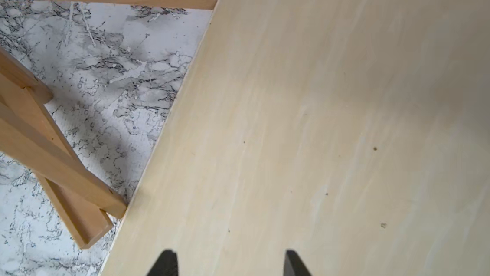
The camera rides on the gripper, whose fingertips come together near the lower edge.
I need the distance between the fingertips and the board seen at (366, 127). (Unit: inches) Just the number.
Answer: 8
